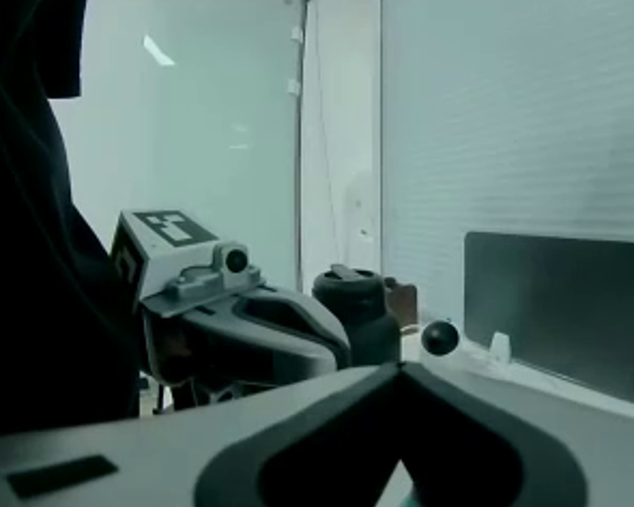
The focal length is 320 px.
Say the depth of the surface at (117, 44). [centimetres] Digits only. 150
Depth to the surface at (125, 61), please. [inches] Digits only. 60
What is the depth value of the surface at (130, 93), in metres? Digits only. 1.56
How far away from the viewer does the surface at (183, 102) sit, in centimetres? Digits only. 165
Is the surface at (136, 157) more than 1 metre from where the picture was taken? Yes.
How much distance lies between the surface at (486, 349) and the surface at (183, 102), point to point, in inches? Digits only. 71
